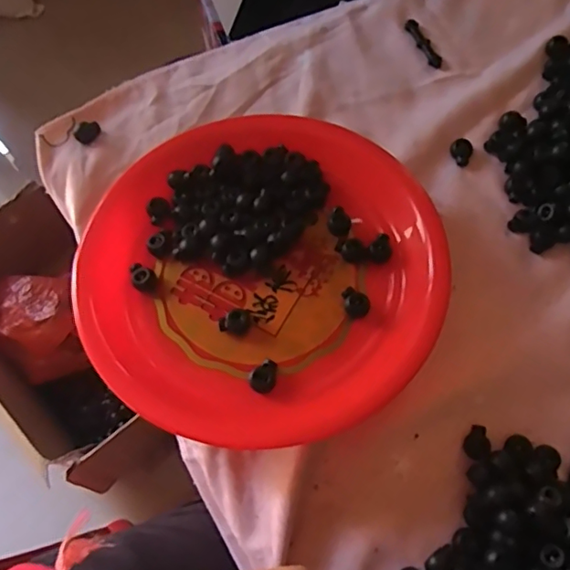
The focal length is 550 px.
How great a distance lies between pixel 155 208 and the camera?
42.6cm

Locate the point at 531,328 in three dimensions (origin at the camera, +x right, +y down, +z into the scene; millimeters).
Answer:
(185, 33, 410)

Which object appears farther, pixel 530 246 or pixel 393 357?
pixel 530 246

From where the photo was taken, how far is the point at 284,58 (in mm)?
493

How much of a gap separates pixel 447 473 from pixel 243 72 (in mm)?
370

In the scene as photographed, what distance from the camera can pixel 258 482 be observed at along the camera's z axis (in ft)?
1.23

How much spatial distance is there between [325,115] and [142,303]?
0.744ft

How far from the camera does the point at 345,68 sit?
0.49 meters

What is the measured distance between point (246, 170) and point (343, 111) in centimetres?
11.0

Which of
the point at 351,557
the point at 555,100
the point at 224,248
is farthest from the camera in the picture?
the point at 555,100

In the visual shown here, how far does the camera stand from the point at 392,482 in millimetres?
377

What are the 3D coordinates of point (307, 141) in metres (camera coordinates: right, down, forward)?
(0.018, -0.118, 0.447)

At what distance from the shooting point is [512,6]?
51.3cm

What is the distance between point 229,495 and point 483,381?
19.8 cm

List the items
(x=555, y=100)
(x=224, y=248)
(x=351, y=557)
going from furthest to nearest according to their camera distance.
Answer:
1. (x=555, y=100)
2. (x=224, y=248)
3. (x=351, y=557)

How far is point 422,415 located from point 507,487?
7.0 cm

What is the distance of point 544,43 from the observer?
0.49 meters

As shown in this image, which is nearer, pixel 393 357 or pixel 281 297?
pixel 393 357

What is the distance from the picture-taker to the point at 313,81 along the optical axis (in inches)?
19.15

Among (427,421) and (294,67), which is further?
(294,67)

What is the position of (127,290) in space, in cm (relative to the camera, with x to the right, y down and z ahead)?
(-11.6, 0.4, 40.1)

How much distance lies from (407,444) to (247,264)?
0.17 m

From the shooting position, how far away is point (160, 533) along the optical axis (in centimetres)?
44.1
